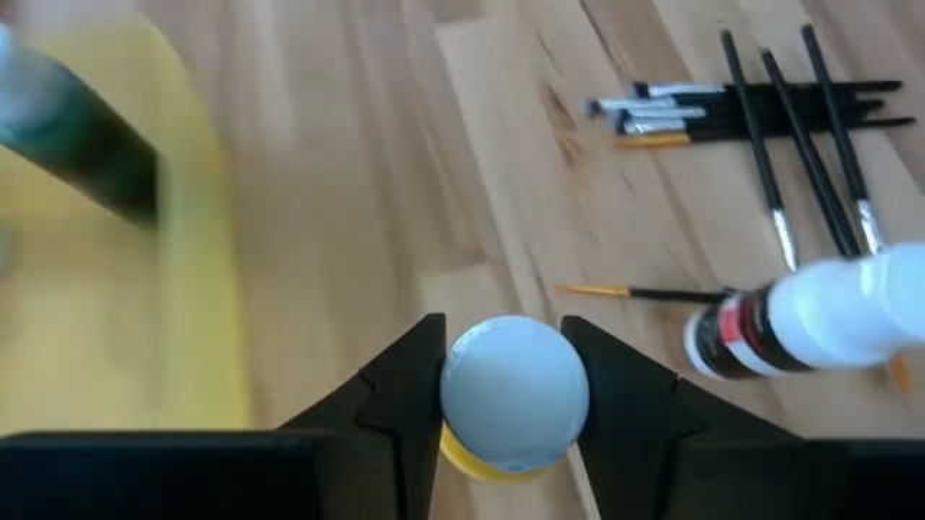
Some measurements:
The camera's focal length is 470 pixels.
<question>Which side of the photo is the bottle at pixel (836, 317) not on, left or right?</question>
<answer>left</answer>
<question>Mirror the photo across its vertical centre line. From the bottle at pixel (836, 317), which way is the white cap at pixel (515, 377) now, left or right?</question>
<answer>right</answer>
